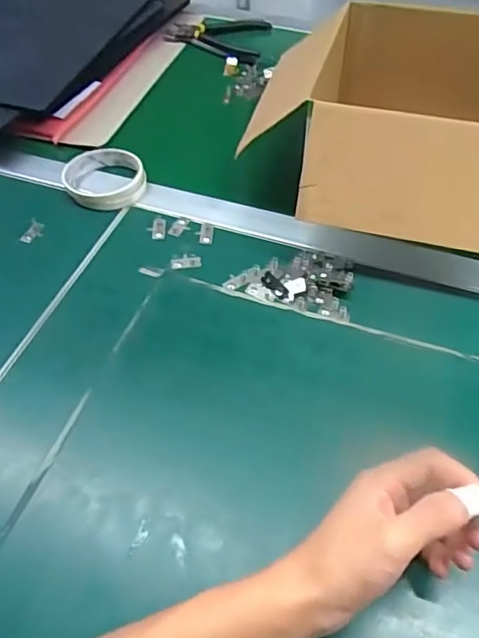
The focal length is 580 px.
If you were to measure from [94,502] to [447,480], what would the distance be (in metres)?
0.238

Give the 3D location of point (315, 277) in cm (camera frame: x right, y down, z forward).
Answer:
(7.2, -3.9, 54.0)

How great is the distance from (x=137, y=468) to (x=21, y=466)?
0.088m

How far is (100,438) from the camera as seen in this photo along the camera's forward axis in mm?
445

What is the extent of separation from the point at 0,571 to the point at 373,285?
14.94 inches

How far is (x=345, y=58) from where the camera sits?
669 millimetres

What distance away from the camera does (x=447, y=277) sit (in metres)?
0.545

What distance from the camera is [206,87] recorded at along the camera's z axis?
75.6 centimetres

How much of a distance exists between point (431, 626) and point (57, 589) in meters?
0.245

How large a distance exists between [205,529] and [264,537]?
41 mm

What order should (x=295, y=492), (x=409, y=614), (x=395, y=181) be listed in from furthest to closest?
(x=395, y=181), (x=295, y=492), (x=409, y=614)

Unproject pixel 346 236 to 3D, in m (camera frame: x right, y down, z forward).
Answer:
(0.108, -0.084, 0.580)

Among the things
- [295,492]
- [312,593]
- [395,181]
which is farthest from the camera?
[395,181]

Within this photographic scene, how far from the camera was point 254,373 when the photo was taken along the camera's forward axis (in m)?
0.462

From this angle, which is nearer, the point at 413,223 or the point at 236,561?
the point at 236,561

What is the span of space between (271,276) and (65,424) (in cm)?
22.4

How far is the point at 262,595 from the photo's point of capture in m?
0.318

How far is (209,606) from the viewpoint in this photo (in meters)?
0.317

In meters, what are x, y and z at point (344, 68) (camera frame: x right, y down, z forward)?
(0.125, -0.298, 0.676)

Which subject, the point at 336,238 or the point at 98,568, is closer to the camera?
the point at 98,568

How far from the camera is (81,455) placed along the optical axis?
44.0 centimetres

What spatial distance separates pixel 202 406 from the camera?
448mm

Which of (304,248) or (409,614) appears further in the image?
(304,248)
